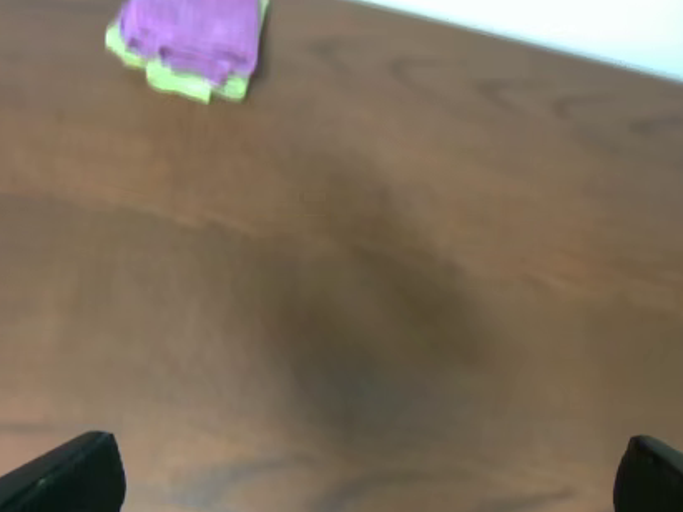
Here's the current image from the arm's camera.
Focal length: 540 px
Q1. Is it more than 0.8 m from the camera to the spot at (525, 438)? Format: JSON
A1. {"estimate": false}

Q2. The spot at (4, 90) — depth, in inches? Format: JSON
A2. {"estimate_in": 20.7}

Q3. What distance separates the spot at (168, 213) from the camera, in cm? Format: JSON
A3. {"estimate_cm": 48.9}

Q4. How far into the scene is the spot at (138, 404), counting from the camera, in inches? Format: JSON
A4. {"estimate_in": 16.1}

